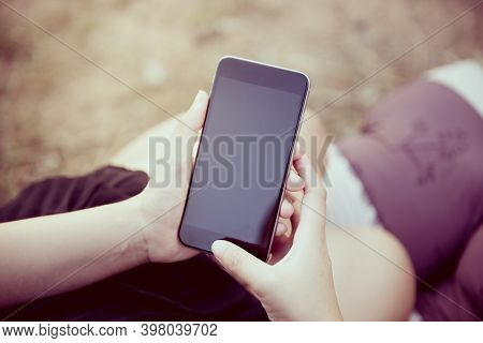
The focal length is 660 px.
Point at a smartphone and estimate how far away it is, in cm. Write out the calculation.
Pixel: (245, 155)
Opposite edges: (210, 250), (266, 65)
Size in the image = √((266 − 210)² + (250 − 65)²) = 193 px
True size ≈ 13.6 cm
Depth = focal length × true size ÷ size in the image = 660 × 13.6 ÷ 193 = 46.5 cm
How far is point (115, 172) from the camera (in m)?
0.506
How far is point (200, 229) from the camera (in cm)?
46.2
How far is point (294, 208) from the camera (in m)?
0.470
